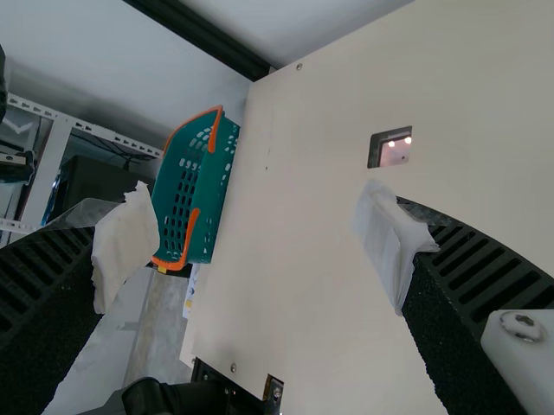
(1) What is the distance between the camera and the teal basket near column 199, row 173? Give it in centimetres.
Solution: 71.5 centimetres
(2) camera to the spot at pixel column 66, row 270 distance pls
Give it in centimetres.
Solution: 7.8 centimetres
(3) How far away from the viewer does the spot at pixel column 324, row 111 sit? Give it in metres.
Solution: 0.562 metres
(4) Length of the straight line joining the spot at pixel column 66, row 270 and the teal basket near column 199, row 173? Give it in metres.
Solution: 0.653 metres
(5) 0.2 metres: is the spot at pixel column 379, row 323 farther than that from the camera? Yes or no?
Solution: yes
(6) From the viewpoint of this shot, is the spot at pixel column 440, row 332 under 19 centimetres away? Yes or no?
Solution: yes
